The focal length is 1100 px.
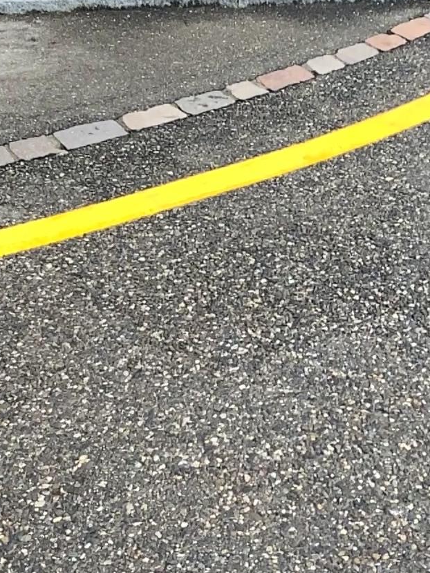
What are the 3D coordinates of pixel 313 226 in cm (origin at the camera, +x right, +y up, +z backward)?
(28, 17, -315)

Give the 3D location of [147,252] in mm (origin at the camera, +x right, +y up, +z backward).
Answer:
(-184, 94, -3041)

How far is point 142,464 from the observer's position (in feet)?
7.43

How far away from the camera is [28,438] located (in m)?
2.34

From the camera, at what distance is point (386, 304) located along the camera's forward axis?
2767mm

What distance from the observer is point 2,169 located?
3.56 metres

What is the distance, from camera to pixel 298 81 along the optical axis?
4.13m

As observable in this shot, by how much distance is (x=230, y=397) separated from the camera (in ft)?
8.04

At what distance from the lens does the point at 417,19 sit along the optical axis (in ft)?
15.5

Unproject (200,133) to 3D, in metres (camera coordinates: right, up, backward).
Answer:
(-0.05, 0.53, -3.76)

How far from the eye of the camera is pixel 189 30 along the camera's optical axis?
4684mm

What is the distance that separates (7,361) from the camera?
2.60 m
